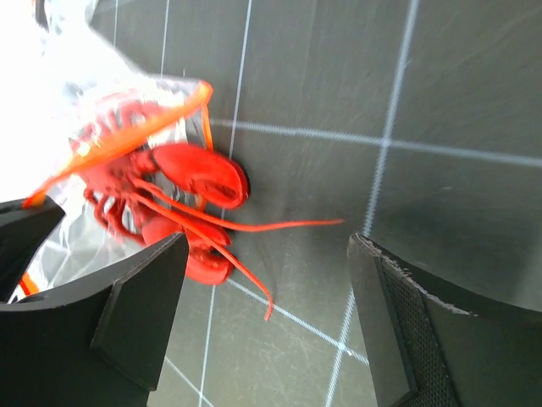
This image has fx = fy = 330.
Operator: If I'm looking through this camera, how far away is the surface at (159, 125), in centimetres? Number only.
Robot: 20.1
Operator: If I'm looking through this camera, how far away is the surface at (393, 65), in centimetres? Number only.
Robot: 15.1
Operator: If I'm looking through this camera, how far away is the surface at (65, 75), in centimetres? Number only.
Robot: 42.1
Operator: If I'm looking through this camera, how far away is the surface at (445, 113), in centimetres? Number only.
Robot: 13.7
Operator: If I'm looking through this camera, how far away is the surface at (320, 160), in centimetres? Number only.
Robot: 18.0
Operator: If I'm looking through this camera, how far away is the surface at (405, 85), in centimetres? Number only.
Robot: 14.8
